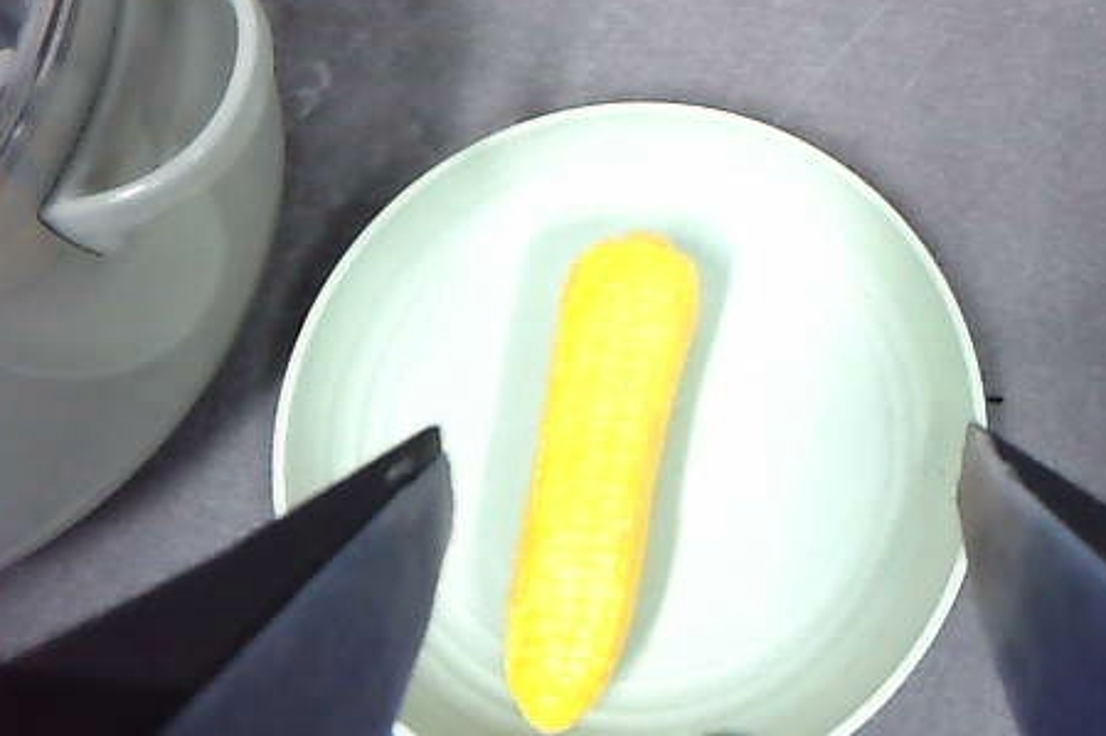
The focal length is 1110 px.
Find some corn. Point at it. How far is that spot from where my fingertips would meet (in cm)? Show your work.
Where the fingertips would meet: at (706, 454), depth ≈ 13.4 cm
Corn: at (629, 304), depth ≈ 31.3 cm
Ahead = object depth − fingertip depth = 31.3 − 13.4 = 17.9 cm
Right of the fingertips ≈ -2.2 cm
Down from the fingertips ≈ -0.8 cm
Distance = √(ahead² + right² + down²) = √(17.9² + (-2.2)² + (-0.8)²) = 18.1 cm
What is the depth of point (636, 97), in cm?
38.4
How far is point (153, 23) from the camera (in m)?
0.262
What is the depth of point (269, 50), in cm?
25.6
